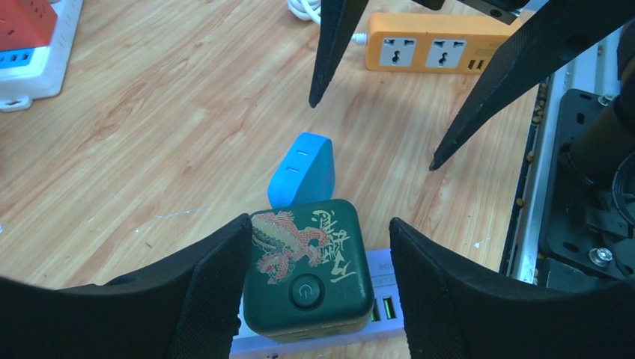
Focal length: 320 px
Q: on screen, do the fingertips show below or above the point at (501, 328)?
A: Above
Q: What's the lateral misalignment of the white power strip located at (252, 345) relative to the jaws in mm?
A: Left by 38 mm
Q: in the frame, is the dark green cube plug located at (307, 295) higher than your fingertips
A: No
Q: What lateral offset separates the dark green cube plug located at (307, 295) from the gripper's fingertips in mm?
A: Left by 5 mm
